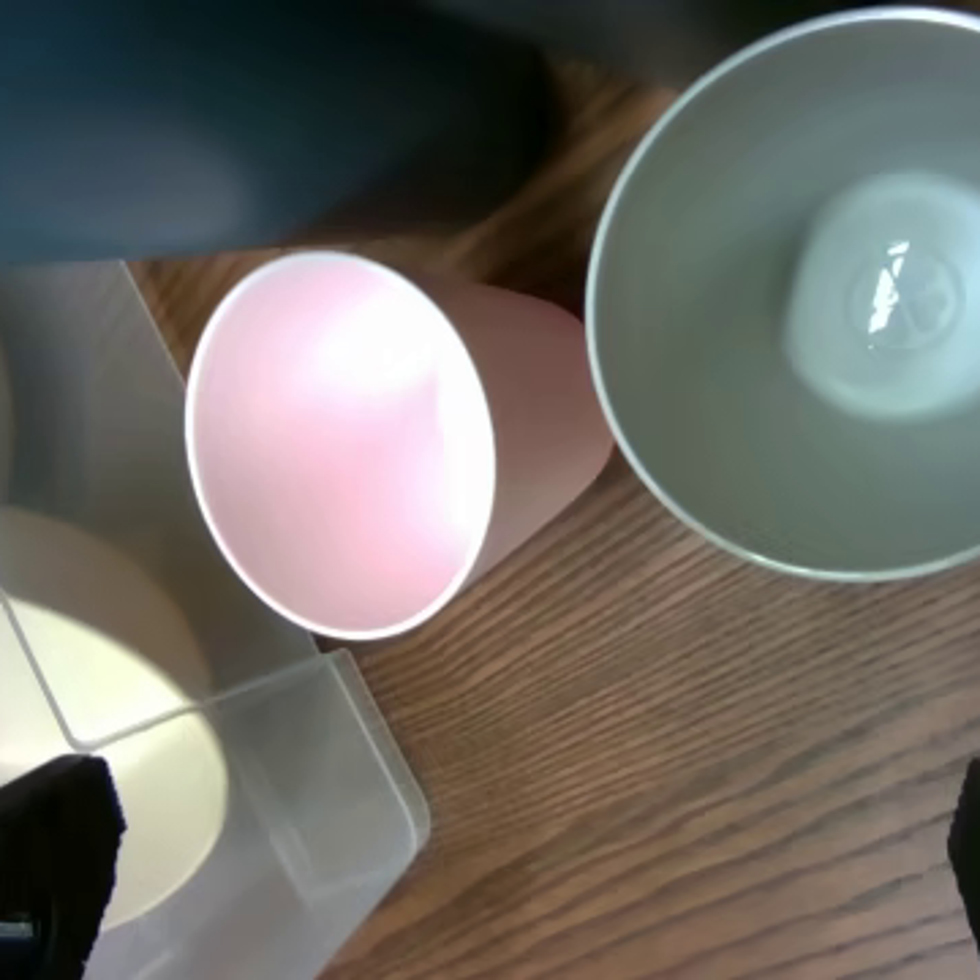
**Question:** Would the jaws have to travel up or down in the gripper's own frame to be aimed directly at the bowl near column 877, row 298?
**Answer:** Up

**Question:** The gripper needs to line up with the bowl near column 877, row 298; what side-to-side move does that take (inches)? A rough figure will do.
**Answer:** Right by 3 inches

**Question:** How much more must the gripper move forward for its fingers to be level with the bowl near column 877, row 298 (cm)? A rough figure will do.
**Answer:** ~12 centimeters

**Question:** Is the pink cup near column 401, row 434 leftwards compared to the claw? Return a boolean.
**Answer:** True

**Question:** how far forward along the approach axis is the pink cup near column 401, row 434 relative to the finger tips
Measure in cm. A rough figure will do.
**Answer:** ~14 centimeters

